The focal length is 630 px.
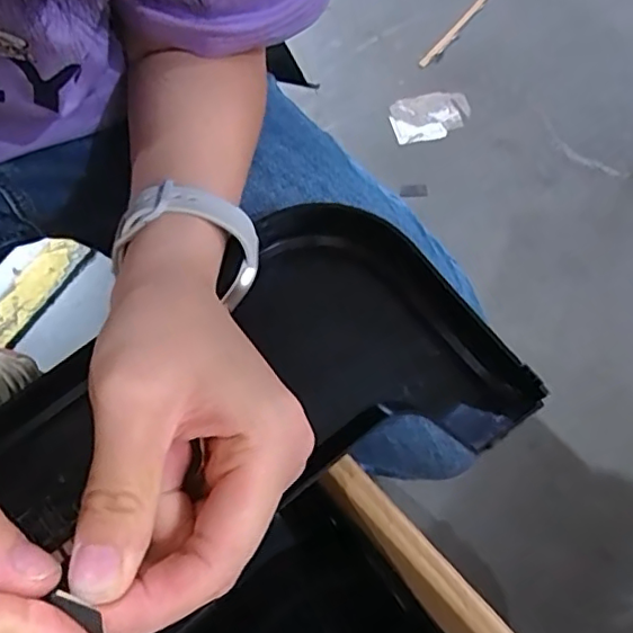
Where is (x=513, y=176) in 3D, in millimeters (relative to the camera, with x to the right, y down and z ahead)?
(238, -170, 774)

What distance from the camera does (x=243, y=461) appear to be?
0.592 feet

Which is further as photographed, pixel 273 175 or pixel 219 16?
pixel 273 175

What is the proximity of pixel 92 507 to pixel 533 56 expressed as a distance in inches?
33.86

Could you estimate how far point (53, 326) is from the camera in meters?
0.707

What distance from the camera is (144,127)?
322 millimetres

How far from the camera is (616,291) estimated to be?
2.372 ft

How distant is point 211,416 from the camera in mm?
186

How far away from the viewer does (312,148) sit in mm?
449

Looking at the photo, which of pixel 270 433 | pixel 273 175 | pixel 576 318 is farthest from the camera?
pixel 576 318

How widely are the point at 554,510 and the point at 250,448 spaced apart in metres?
0.564

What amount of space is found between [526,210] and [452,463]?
0.409m

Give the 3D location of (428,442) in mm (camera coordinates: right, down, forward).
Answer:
(78, 88, 448)

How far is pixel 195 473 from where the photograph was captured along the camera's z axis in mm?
197

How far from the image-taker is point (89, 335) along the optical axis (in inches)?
28.38

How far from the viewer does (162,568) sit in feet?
0.556

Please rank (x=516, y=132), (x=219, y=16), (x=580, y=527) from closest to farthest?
1. (x=219, y=16)
2. (x=580, y=527)
3. (x=516, y=132)

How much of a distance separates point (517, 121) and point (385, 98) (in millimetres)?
168

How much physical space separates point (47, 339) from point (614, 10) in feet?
2.841

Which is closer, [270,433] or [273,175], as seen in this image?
[270,433]

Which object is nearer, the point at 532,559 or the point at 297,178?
the point at 297,178

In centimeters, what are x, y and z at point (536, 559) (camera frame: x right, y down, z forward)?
(22.0, 24.3, 64.5)

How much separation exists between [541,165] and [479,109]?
0.346 feet
